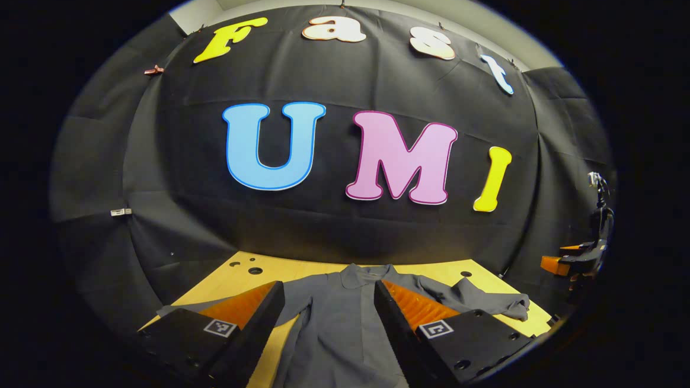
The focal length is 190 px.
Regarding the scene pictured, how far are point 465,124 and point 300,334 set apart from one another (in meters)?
0.887

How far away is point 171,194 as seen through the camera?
0.545 metres

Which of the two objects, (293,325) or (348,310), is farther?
(348,310)

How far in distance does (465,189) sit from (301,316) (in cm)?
72.7

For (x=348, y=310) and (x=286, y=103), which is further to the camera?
(x=286, y=103)

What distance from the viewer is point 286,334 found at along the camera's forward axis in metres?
0.312

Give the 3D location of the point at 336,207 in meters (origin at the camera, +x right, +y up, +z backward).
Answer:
(-0.026, -0.049, -0.624)

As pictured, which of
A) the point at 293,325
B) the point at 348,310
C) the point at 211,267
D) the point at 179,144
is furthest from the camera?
the point at 211,267

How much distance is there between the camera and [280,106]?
514mm

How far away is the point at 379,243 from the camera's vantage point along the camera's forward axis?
2.218 feet

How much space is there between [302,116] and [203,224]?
61.7 cm

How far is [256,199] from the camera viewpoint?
23.56 inches

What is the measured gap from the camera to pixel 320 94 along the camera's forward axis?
0.514 meters

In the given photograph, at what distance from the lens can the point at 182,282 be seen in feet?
1.672

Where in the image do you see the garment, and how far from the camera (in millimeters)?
(344, 330), 333 millimeters

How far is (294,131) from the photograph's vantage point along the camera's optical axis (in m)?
0.539

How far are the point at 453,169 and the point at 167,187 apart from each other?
1.130m

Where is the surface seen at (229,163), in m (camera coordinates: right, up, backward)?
(-0.386, 0.120, -0.546)
